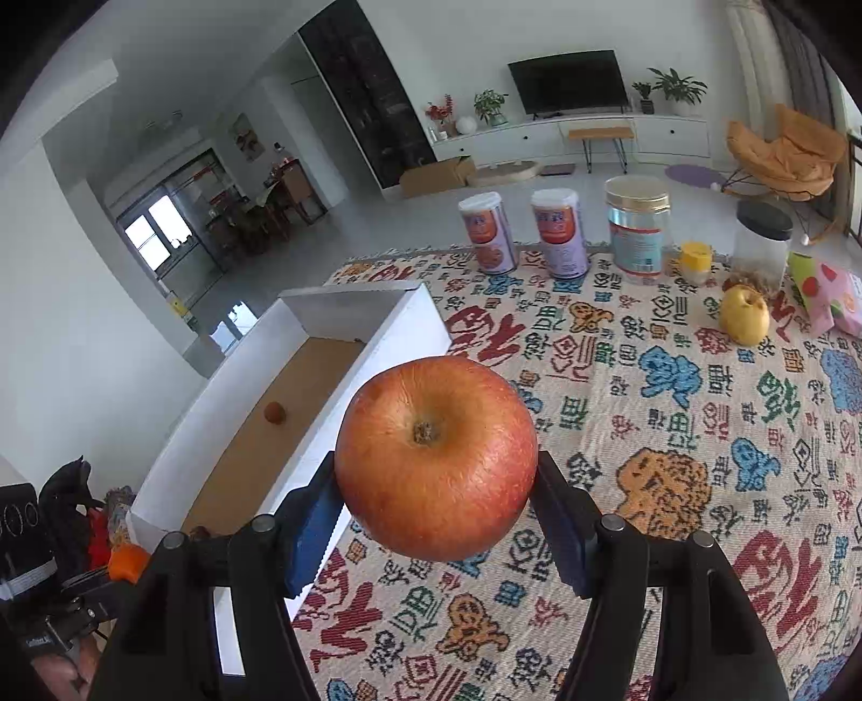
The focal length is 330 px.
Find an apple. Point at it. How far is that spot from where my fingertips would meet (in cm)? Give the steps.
Where the fingertips would meet: at (438, 462), depth: about 12.9 cm
Apple: at (435, 446), depth: about 9.4 cm
Forward = object depth - fingertip depth = 9.4 - 12.9 = -3.5 cm
Right of the fingertips: about -0.1 cm
Down from the fingertips: about -1.5 cm
Straight-line distance = sqrt(forward^2 + right^2 + down^2) = sqrt((-3.5)^2 + (-0.1)^2 + (-1.5)^2) = 3.8 cm
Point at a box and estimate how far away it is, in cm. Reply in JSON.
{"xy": [441, 176], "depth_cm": 249.0}
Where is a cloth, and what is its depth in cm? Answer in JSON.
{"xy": [683, 429], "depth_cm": 23.9}
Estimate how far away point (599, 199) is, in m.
1.616
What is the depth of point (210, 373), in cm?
205.2
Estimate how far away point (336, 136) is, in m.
3.387
